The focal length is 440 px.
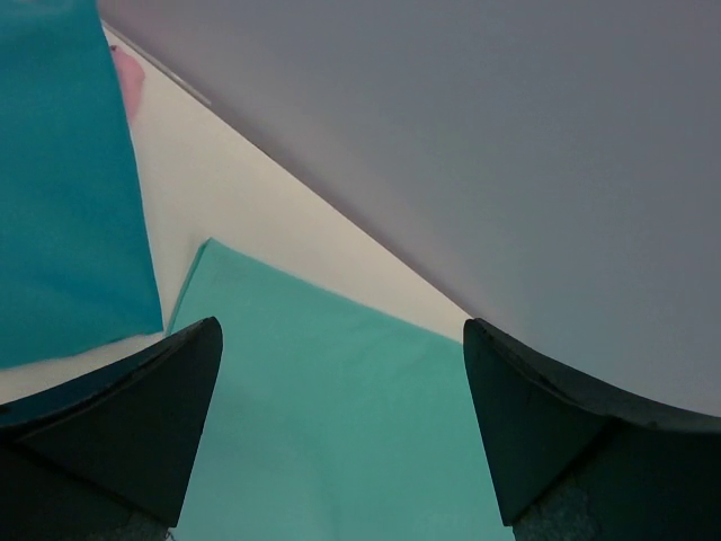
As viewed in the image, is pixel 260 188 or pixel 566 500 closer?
pixel 566 500

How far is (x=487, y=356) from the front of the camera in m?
0.124

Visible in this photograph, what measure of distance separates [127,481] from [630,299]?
420mm

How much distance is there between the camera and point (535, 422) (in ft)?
0.295

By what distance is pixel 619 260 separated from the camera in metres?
0.355

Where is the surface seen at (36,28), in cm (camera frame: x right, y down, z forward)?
(-19.5, -15.0, 26.6)

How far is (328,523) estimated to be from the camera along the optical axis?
380 millimetres

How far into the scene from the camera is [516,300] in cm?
46.9

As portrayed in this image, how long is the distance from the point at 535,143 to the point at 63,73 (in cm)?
30.7

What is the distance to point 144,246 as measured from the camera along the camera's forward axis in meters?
0.314

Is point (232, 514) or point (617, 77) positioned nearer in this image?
point (617, 77)

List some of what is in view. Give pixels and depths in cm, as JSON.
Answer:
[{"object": "shirt", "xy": [327, 406], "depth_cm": 39.7}]

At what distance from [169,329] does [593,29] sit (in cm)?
32.6

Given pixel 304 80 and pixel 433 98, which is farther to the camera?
pixel 304 80

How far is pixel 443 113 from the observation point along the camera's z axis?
0.299 m

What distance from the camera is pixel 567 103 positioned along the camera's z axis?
0.257 meters

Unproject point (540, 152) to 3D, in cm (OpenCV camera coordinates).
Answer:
(12.2, -8.2, 29.5)

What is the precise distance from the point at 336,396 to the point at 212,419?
11.3cm
